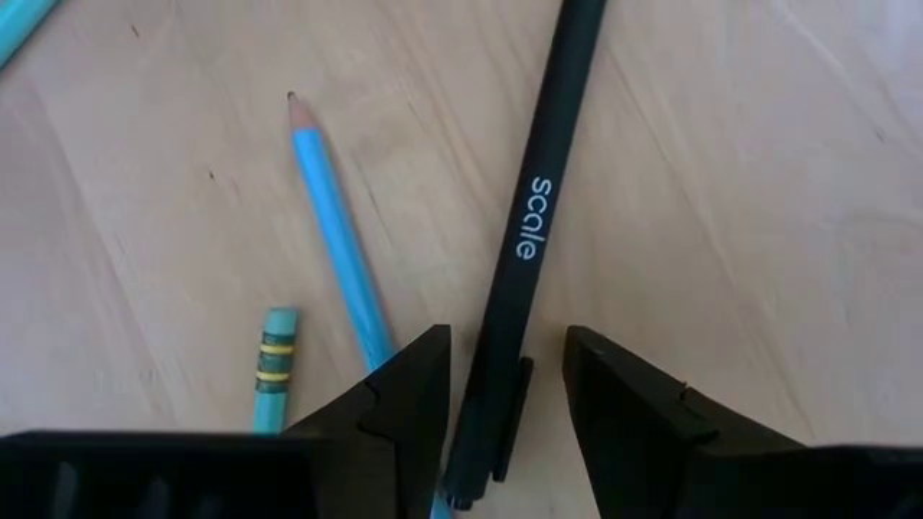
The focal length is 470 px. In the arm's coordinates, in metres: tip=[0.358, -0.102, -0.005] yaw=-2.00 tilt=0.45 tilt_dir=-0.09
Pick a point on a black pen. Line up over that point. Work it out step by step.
Black pen: pixel (527, 237)
Where the gripper would land: (508, 345)
Gap right in the image ≈ 0.005 m
Gap up in the image ≈ 0.025 m
Image right, in the arm's axes = (cos(yaw), sin(yaw)) = (cos(-2.00), sin(-2.00)) = (-0.416, -0.909)
Image up, in the arm's axes = (-sin(yaw), cos(yaw)) = (0.909, -0.416)
Move = gap right · image right + gap up · image up = 0.005 · (-0.416, -0.909) + 0.025 · (0.909, -0.416) = (0.021, -0.015) m
Goal = tip + move = (0.358, -0.102) + (0.021, -0.015) = (0.379, -0.117) m
Length of the move = √(0.021² + (-0.015)²) = 0.026 m
Lined up already (within 0.02 m)? 0.026 ≥ 0.02, so no
